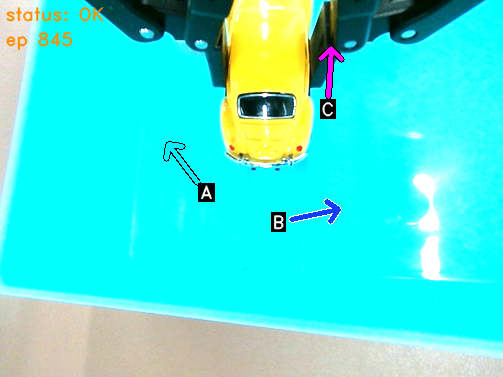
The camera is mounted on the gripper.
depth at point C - 12.3 centimeters
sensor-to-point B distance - 20.7 centimeters
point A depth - 27.0 centimeters
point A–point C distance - 18.2 centimeters
